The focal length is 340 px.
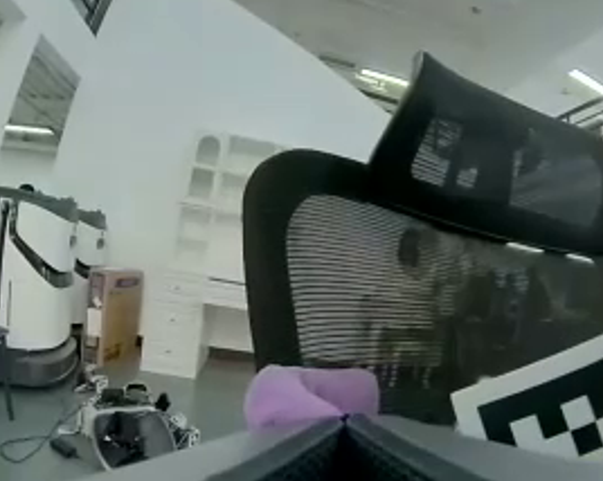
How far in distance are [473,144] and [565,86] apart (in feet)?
23.701

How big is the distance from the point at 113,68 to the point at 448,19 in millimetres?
5430

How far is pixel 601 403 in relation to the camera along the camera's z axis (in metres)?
0.079

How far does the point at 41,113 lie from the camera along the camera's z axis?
3.770 m

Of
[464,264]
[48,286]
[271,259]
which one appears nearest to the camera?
[271,259]

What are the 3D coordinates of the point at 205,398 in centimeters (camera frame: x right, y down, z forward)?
(-58.4, 93.3, 187.7)

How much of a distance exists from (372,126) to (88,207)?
2.504m

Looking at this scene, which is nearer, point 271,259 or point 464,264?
point 271,259

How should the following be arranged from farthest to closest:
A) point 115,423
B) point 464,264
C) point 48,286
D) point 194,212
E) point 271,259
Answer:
point 194,212
point 48,286
point 115,423
point 464,264
point 271,259

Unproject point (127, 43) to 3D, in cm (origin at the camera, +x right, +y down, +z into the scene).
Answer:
(-161.2, -178.5, 273.5)

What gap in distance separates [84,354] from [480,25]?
23.093 feet

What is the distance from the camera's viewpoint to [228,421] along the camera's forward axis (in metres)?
1.645

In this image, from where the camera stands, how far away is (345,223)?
272mm

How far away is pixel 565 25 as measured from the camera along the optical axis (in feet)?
12.887

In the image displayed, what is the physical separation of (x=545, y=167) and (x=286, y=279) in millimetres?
304

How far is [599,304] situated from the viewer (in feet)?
1.014

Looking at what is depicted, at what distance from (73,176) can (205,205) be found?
1188mm

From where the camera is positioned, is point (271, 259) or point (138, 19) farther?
point (138, 19)

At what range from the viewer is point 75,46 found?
8.071 ft

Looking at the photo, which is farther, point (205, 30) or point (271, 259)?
point (205, 30)

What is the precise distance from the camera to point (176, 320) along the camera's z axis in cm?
215.8

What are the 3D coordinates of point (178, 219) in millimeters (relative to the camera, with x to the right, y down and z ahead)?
(-952, -169, 2592)

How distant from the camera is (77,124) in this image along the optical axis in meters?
2.613
